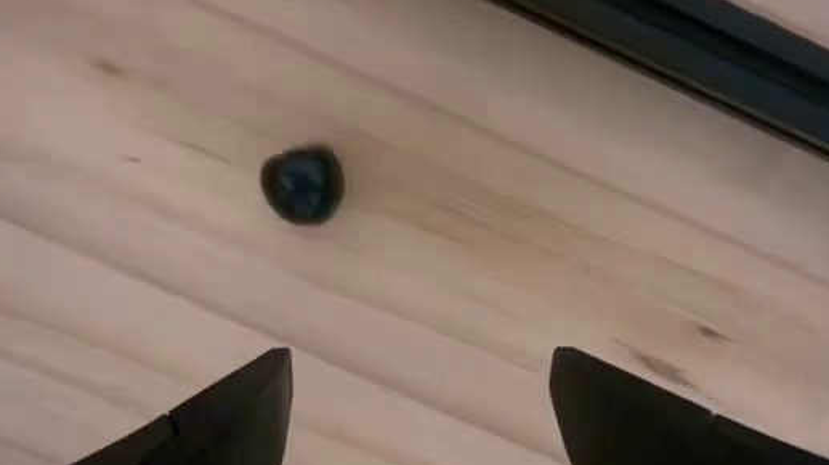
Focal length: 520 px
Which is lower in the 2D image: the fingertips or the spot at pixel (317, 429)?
the spot at pixel (317, 429)
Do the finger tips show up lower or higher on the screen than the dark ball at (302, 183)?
lower
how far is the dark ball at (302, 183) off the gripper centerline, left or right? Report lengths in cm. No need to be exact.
left by 4 cm
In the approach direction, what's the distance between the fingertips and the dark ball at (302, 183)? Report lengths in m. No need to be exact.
0.07 m
